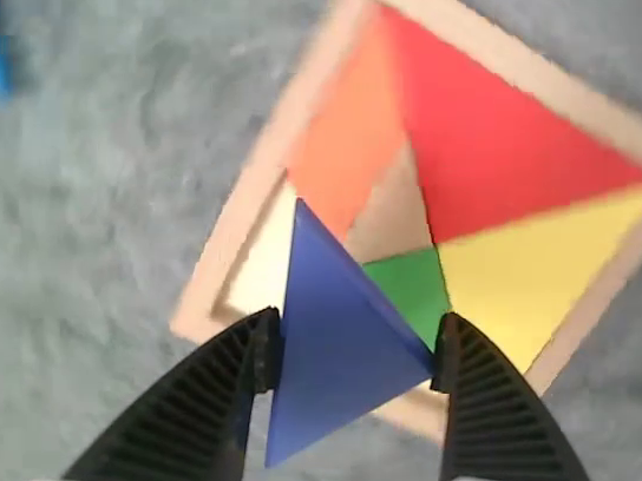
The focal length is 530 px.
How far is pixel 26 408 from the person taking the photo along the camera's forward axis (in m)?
0.185

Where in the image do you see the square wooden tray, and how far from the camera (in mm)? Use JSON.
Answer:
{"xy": [602, 118], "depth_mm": 148}

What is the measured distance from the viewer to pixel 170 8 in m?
0.147

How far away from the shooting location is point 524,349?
171mm

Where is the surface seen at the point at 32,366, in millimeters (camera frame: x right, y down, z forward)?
(-96, 42, 180)

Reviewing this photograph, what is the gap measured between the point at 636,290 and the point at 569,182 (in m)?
0.051

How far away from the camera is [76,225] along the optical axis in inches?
6.52

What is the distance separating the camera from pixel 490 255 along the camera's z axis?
160 mm

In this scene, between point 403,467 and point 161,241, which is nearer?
point 161,241

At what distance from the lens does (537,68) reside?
144 mm

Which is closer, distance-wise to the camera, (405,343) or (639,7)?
(405,343)

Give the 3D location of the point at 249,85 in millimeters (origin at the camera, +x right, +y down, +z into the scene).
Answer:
(-20, -44, 153)

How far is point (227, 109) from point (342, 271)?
7.1 cm

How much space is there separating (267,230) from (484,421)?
0.305ft

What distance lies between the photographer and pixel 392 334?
11.4cm

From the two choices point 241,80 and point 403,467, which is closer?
point 241,80

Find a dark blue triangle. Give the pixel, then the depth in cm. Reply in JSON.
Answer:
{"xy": [331, 338], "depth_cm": 11.5}

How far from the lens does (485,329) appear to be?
0.552ft
